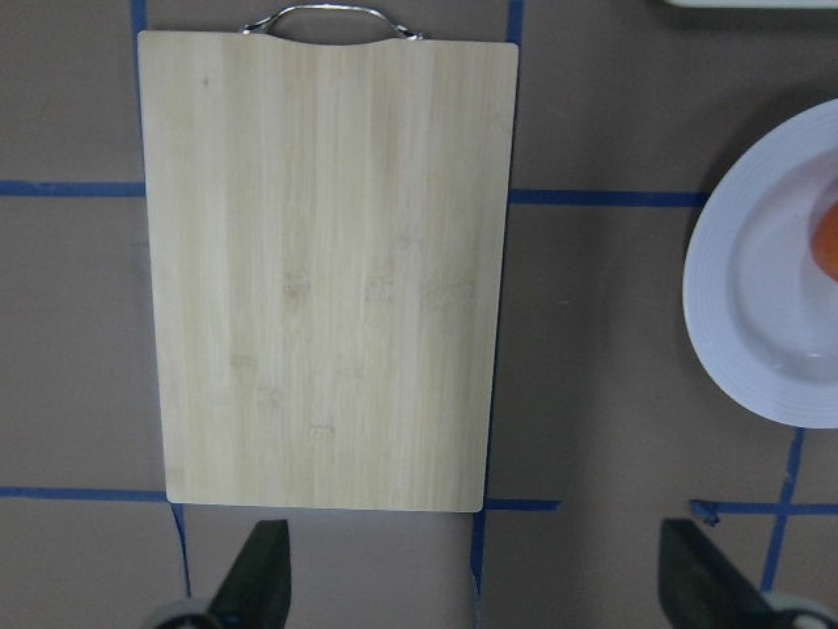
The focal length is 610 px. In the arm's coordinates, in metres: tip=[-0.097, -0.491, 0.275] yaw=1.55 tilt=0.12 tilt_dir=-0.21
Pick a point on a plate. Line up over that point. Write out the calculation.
Plate: at (761, 307)
Where the gripper would land: (450, 310)
Error right in the picture ≈ 0.219 m
Error up in the picture ≈ -0.003 m
Picture right, in the arm's axes = (cos(yaw), sin(yaw)) = (cos(1.55), sin(1.55)) = (0.021, 1.000)
Picture up, in the arm's axes = (-sin(yaw), cos(yaw)) = (-1.000, 0.021)
Move = error right × picture right + error up × picture up = 0.219 × (0.021, 1.000) + (-0.003) × (-1.000, 0.021) = (0.008, 0.219) m
Goal = tip + move = (-0.097, -0.491) + (0.008, 0.219) = (-0.089, -0.272) m
Length of the move = √(0.008² + 0.219²) = 0.219 m
Lined up before the move (within 0.02 m)? 0.219 ≥ 0.02, so no
